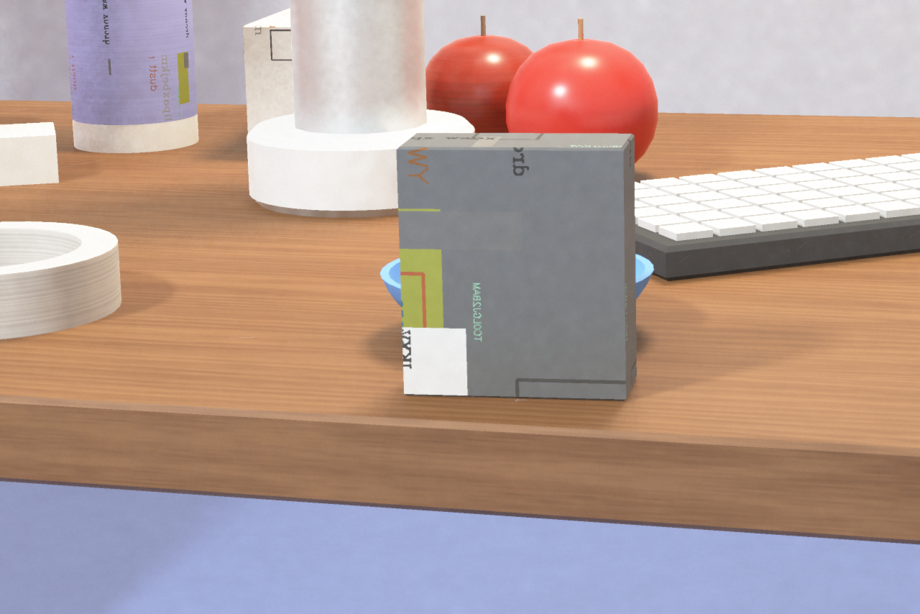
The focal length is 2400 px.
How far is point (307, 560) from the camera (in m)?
3.40
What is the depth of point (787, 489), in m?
0.72
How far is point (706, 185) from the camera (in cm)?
104.3
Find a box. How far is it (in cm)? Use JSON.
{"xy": [518, 265], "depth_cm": 76.6}
